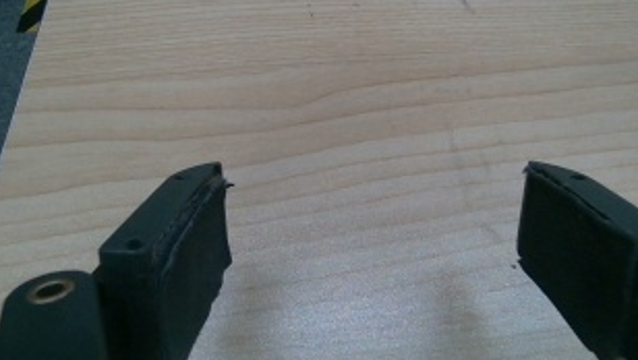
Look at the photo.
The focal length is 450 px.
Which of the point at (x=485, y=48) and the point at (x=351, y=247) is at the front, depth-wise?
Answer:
The point at (x=351, y=247)
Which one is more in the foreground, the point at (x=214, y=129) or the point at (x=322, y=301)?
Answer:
The point at (x=322, y=301)
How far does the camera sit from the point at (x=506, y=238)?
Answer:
13.0 centimeters
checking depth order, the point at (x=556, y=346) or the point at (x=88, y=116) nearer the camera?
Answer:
The point at (x=556, y=346)
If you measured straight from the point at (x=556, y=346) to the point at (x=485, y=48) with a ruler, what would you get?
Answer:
10.5 centimeters
